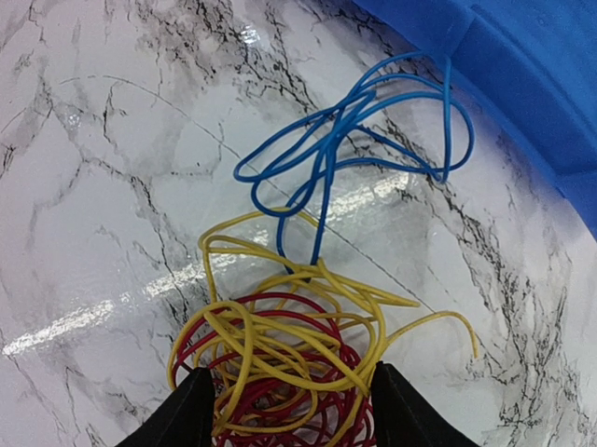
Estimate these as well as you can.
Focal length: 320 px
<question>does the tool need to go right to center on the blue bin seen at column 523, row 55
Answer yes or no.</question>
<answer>Yes.</answer>
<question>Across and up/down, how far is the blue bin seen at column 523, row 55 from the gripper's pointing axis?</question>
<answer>You'd move 0.072 m right and 0.102 m up.</answer>
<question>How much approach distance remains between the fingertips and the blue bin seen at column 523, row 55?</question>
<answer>0.026 m from the fingertips.</answer>
